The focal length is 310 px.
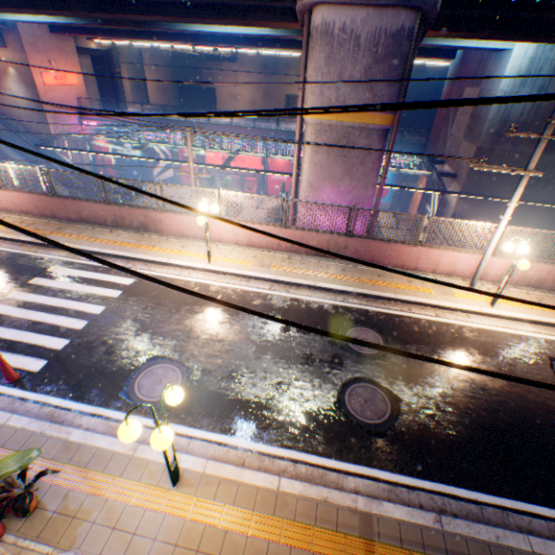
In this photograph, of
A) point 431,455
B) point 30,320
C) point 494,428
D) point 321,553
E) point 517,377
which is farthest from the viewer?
point 30,320

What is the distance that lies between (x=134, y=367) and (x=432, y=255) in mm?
10416

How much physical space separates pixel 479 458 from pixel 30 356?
10.6 meters

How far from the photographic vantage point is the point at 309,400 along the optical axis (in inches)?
281

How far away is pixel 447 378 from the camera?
25.8 ft

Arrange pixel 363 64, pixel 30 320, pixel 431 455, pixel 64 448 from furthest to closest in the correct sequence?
1. pixel 363 64
2. pixel 30 320
3. pixel 431 455
4. pixel 64 448

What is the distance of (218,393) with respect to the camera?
23.6 feet

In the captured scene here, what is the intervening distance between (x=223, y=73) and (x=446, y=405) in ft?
180

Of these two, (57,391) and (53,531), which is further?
(57,391)

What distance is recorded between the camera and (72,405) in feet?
22.2

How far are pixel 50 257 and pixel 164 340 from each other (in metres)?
6.74

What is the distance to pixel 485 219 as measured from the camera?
20.8 metres

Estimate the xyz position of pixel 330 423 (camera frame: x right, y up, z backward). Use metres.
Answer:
(1.17, -3.19, -6.70)

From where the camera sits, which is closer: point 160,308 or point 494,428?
point 494,428

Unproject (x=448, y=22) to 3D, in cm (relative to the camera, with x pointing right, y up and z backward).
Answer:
(682, 1011, -1202)

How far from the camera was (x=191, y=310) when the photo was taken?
9.57 metres

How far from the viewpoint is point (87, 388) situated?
23.4 ft

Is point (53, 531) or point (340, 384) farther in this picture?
point (340, 384)

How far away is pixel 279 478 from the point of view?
5.56m

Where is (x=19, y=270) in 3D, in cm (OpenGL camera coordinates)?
(-899, 25, -1089)

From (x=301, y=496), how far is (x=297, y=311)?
17.1ft

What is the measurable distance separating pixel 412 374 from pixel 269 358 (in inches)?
147

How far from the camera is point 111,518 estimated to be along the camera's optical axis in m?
4.98
